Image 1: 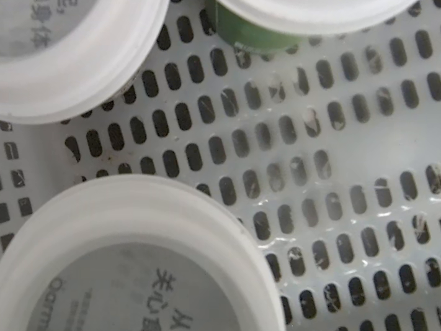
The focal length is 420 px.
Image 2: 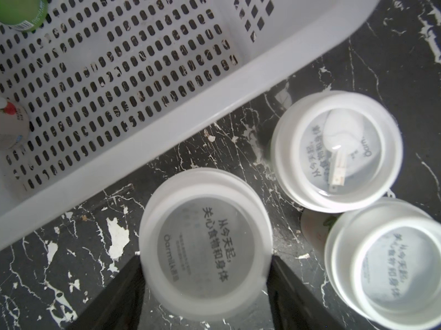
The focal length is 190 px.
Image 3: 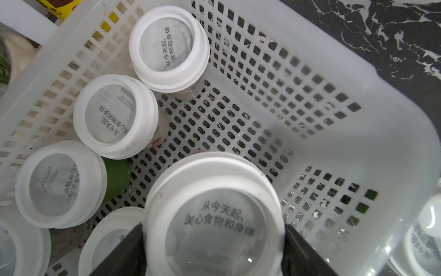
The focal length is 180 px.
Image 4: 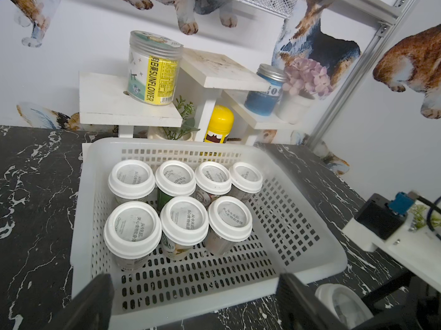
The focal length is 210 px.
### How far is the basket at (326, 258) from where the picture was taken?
Roughly 32.5 centimetres from the viewpoint.

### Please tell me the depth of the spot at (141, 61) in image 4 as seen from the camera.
Around 30.5 centimetres.

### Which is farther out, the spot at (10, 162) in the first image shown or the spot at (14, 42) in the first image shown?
The spot at (10, 162) in the first image shown, by depth.

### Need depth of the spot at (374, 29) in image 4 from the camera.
It's roughly 67.4 centimetres from the lens.

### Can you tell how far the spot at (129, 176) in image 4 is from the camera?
32.4 centimetres, roughly.

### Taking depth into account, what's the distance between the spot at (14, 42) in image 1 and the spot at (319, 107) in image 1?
About 11.8 centimetres.

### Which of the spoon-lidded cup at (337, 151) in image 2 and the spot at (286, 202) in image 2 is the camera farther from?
Probably the spot at (286, 202) in image 2.

